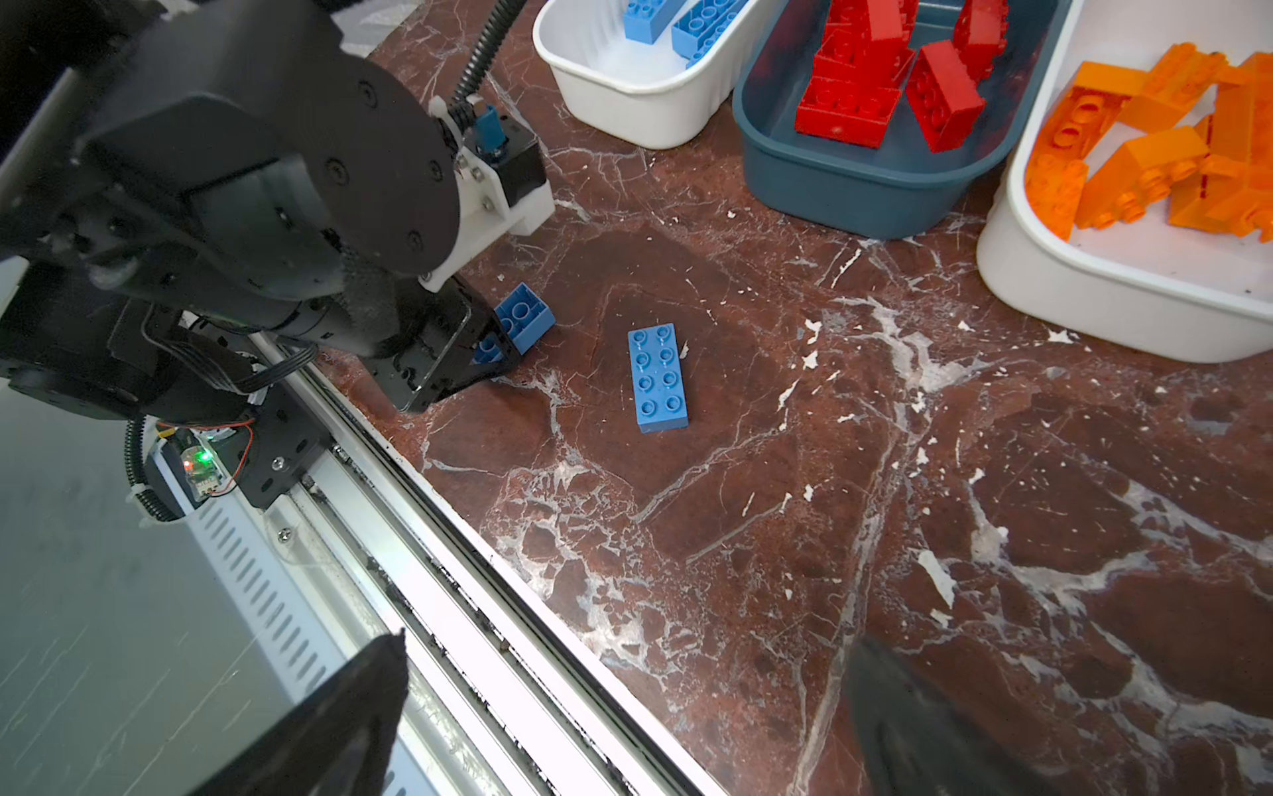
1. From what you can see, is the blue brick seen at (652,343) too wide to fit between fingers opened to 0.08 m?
No.
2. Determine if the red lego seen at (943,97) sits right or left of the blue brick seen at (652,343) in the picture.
Right.
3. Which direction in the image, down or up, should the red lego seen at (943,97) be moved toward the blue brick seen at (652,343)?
Down.
